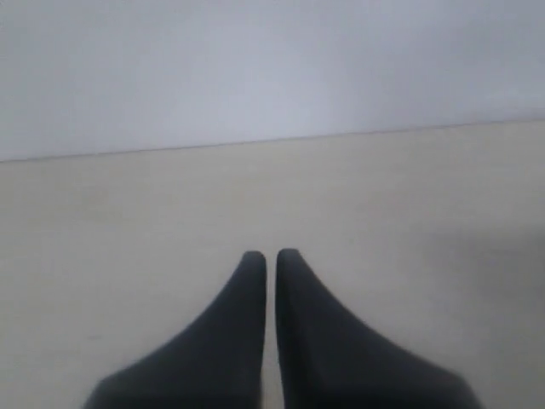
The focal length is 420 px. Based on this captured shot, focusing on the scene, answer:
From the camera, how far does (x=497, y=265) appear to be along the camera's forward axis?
0.328 m

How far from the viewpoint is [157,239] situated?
40.9 centimetres

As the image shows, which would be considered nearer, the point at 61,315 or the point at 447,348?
the point at 447,348

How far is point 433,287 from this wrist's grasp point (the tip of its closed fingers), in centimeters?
24.4

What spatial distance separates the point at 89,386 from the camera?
319mm

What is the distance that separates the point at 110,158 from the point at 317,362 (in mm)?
500

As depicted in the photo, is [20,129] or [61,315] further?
[20,129]

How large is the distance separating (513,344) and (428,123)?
222 millimetres

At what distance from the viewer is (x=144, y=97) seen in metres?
0.437

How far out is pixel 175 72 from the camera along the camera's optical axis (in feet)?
1.337

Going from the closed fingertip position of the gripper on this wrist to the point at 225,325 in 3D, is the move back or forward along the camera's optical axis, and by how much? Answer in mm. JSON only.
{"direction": "back", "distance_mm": 45}

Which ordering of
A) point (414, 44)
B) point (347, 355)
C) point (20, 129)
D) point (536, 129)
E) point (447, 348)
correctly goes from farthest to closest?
1. point (20, 129)
2. point (536, 129)
3. point (414, 44)
4. point (447, 348)
5. point (347, 355)

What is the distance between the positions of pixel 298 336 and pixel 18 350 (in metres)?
0.370

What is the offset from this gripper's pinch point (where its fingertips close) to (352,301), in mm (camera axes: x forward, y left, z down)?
(209, -62, 59)

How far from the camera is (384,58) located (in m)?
0.374

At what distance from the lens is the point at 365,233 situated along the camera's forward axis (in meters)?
0.370

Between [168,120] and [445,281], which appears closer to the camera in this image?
[445,281]

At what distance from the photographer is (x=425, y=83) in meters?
0.392

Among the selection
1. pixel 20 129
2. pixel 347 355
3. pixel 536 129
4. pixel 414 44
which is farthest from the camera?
pixel 20 129

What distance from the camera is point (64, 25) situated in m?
0.382

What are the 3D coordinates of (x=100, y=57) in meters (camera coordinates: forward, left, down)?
(0.404, 0.163, -0.122)

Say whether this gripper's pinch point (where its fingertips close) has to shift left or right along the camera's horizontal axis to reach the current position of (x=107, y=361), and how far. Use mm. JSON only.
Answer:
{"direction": "left", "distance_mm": 129}

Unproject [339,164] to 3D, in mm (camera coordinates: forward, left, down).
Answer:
(433, -71, -21)

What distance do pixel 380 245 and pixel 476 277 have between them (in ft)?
0.247

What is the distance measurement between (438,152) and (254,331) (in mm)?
389

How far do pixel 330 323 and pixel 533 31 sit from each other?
368mm

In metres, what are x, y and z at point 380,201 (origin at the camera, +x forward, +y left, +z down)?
(0.391, -0.102, 0.015)
